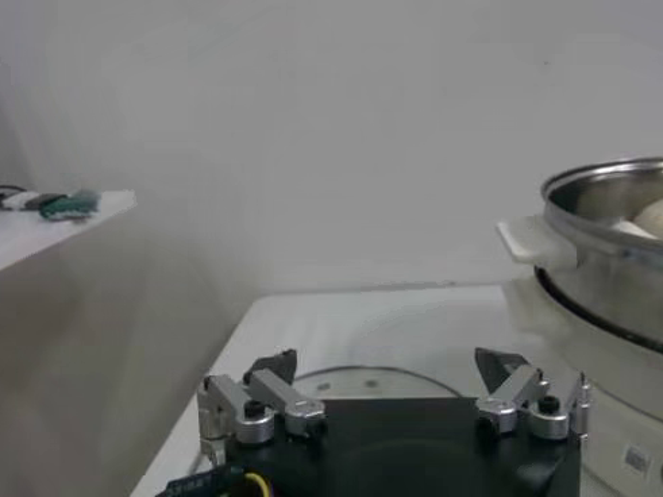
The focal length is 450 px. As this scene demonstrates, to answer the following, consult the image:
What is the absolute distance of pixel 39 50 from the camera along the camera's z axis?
682 mm

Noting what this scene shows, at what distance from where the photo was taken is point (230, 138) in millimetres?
681

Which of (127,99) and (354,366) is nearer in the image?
(354,366)

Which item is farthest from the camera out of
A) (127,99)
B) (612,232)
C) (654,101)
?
(127,99)

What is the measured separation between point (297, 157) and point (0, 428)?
85.7 centimetres

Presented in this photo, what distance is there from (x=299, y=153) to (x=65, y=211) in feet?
1.019

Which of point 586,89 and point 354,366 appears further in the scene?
point 586,89

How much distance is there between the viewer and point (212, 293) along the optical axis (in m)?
0.775

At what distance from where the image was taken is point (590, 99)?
58.1 centimetres

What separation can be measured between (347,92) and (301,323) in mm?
338

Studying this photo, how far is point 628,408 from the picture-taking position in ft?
0.967

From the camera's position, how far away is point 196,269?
30.04 inches

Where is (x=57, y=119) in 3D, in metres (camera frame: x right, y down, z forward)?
(-0.421, -0.198, 0.713)

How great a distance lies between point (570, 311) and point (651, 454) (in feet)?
0.356

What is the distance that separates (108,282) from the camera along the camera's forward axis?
79.8 cm

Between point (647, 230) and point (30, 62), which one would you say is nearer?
point (647, 230)

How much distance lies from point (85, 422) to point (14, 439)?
18.0cm

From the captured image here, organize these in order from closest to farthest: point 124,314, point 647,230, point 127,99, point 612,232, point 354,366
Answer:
point 612,232
point 647,230
point 354,366
point 127,99
point 124,314

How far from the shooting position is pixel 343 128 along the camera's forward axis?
64.9 cm

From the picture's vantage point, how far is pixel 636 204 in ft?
1.408

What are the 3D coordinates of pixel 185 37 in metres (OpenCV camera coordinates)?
(-0.204, -0.298, 0.642)

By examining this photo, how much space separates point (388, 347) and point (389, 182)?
0.247m

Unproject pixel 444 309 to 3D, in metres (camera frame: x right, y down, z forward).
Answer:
(0.165, 0.089, 0.632)
